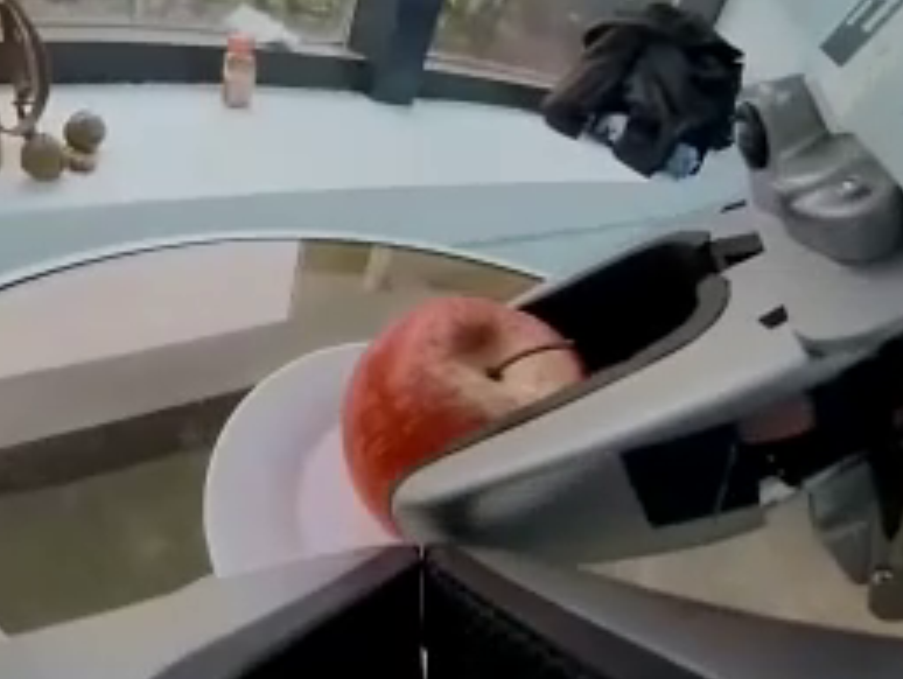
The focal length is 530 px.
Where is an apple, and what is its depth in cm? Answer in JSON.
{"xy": [432, 397], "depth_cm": 14.0}
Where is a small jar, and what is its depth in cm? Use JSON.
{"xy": [239, 54], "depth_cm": 64.6}
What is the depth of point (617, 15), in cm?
118.5
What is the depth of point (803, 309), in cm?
9.5
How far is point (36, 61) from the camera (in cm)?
40.5
